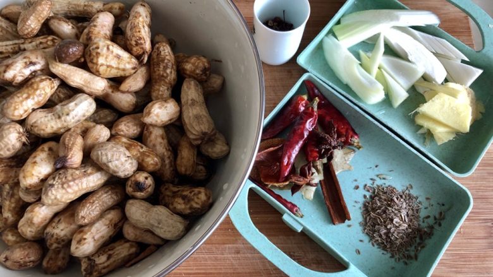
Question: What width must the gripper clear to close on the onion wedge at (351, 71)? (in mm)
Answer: Something like 18 millimetres.

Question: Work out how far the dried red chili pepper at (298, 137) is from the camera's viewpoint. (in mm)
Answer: Approximately 387 millimetres.

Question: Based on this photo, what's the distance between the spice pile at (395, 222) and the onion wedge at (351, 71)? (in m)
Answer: Around 0.111 metres.

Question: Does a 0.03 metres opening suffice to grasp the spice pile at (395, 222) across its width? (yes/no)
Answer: No

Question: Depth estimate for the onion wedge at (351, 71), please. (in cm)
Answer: Close to 41.1 centimetres.

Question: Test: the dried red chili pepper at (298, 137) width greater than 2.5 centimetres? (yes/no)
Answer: No

